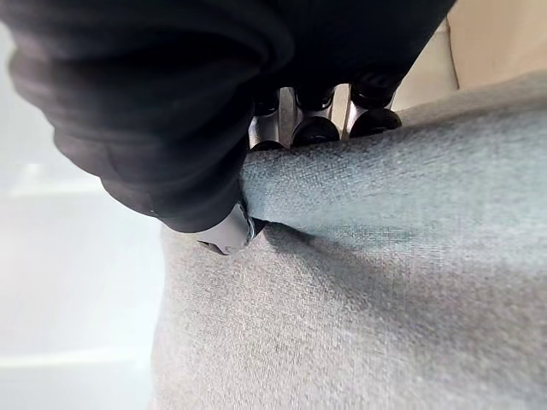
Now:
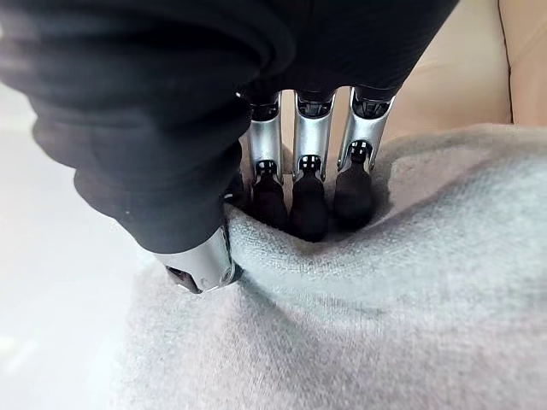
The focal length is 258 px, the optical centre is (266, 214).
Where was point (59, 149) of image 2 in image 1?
on the gripper
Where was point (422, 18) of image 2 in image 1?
on the gripper
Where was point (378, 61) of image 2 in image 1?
on the gripper
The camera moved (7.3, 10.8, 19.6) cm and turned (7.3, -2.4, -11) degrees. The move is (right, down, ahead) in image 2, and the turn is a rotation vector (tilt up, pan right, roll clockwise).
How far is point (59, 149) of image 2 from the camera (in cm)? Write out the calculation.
In image 1: it moves with the camera, so can't triangulate
Depth ≈ 6.3 cm
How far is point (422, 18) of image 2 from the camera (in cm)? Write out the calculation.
In image 1: it moves with the camera, so can't triangulate
Depth ≈ 5.8 cm
